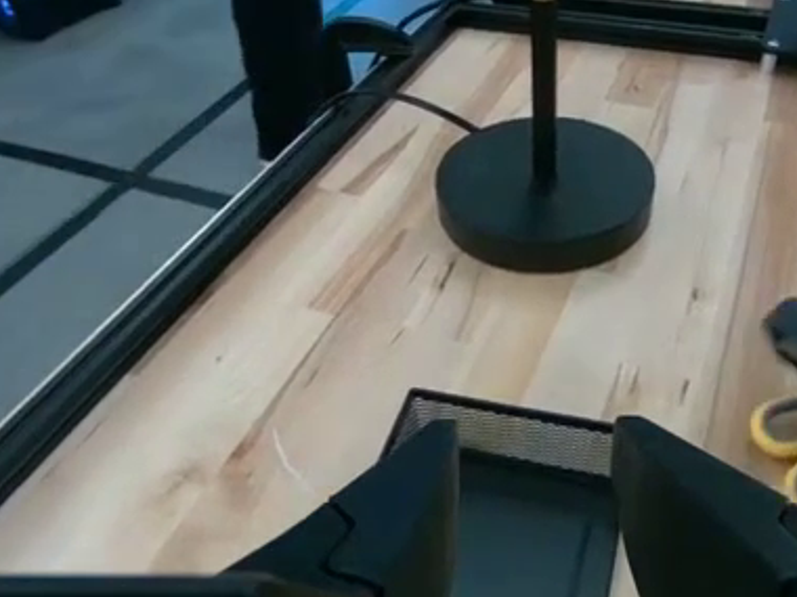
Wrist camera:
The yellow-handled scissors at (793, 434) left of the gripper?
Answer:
no
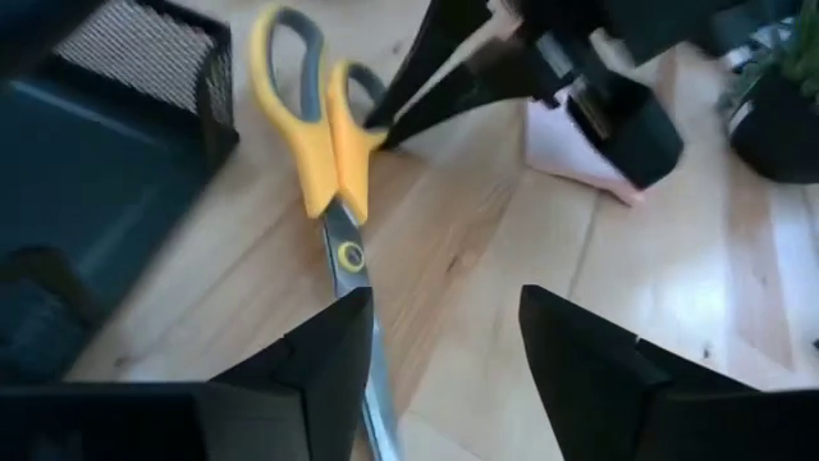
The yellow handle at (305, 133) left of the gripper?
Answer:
yes
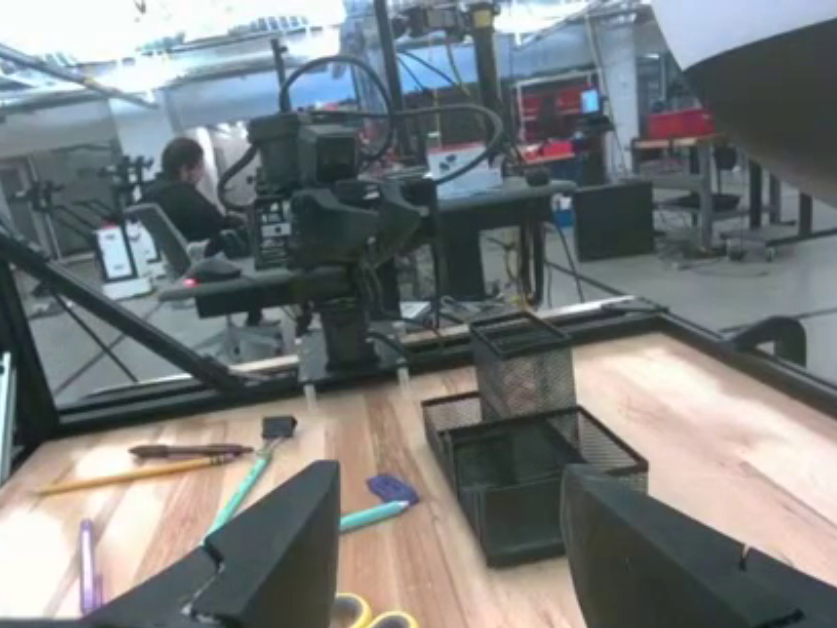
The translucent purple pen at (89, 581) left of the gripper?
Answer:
yes
